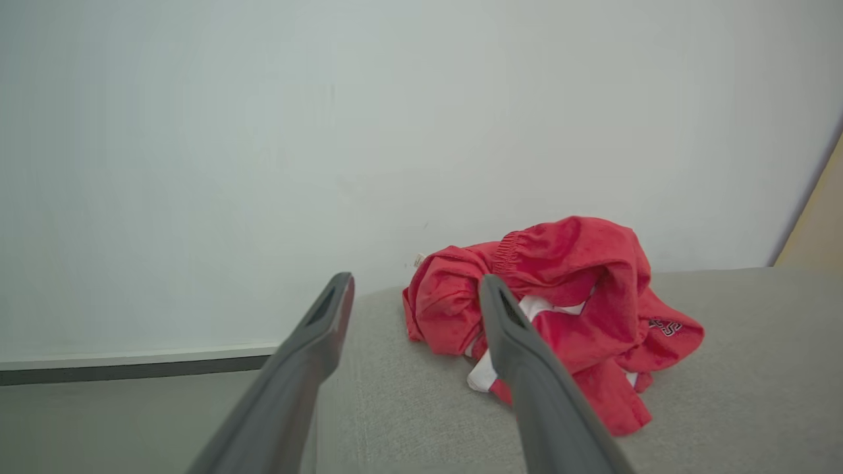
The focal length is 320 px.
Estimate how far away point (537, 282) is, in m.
0.261
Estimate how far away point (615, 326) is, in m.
0.232
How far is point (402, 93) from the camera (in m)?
0.567
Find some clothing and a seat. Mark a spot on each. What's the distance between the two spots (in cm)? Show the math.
Clothing: pixel (579, 289), depth ≈ 25.5 cm
Seat: pixel (724, 408), depth ≈ 26.5 cm
Offset across the image ≈ 17.5 cm
Depth offset = 26.5 - 25.5 = 1.0 cm
Total distance = √(offset across the image² + depth offset²) = √(17.5² + 1.0²) = 17.5 cm
